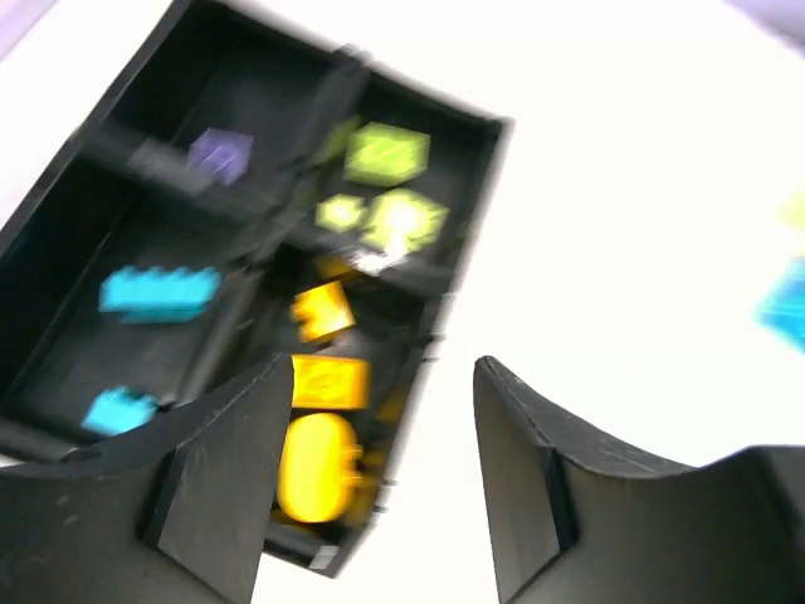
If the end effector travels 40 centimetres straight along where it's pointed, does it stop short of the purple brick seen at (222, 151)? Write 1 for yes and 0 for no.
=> 0
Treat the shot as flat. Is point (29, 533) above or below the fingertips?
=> Point (29, 533) appears below the fingertips in the shot.
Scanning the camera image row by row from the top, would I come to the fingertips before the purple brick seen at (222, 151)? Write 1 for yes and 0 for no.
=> 0.
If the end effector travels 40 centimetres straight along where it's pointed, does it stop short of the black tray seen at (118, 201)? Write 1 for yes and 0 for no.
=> 0
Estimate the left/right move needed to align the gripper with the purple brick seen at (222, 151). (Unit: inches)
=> Best guess: 4.7 inches left.
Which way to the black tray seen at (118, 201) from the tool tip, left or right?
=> From what I can see, left.
